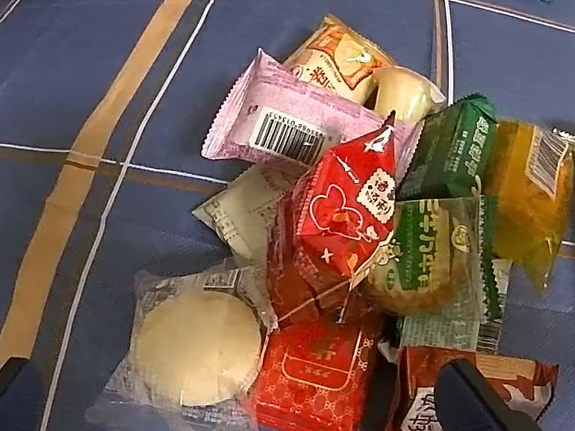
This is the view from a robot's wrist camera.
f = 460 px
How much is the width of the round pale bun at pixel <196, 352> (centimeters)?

roughly 5.7 centimeters

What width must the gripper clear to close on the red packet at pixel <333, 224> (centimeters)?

roughly 4.1 centimeters

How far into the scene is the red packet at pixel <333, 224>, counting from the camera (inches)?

roughly 6.7 inches

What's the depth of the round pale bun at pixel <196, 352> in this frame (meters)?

roughly 0.187 meters

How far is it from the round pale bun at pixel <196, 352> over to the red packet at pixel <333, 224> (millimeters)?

roughly 77 millimeters

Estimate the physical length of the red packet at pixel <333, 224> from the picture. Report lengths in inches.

roughly 3.5 inches

